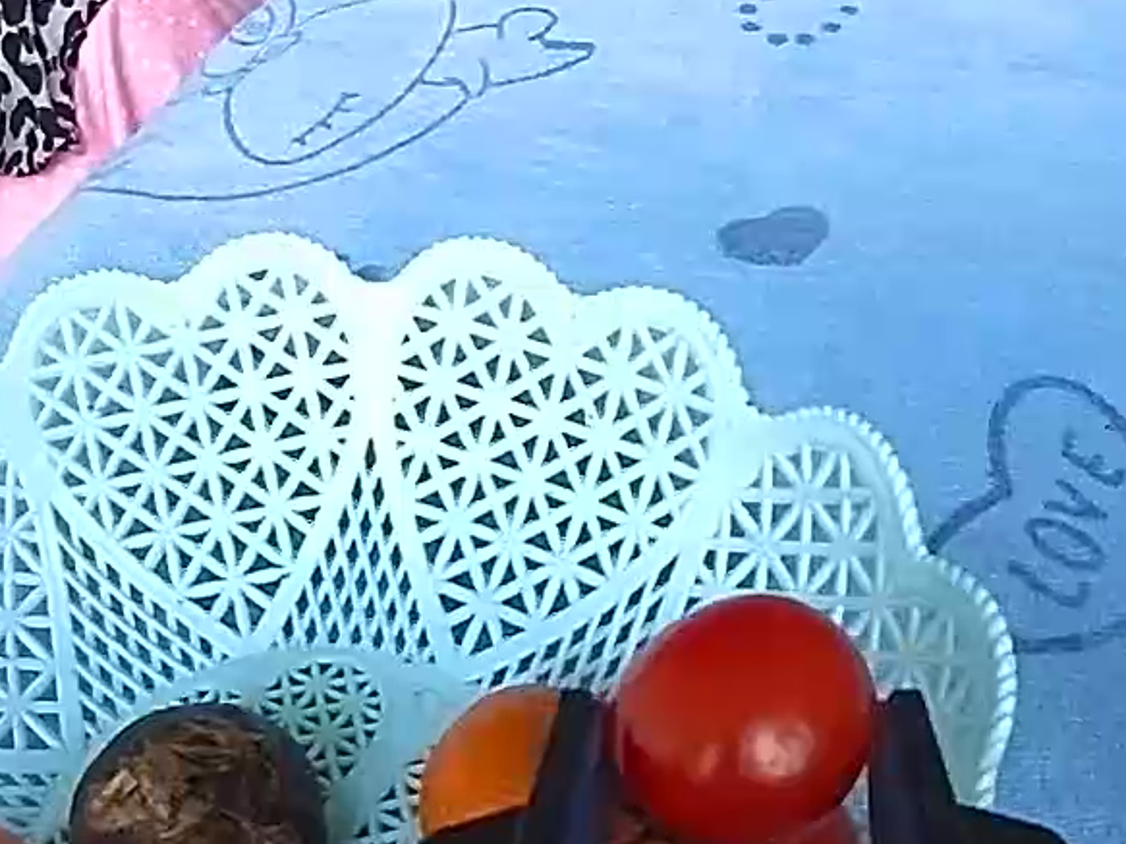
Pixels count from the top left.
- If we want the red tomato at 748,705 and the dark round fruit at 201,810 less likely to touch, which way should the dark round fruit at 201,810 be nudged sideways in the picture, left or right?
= left
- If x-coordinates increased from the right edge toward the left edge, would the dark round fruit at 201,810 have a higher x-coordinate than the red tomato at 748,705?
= yes
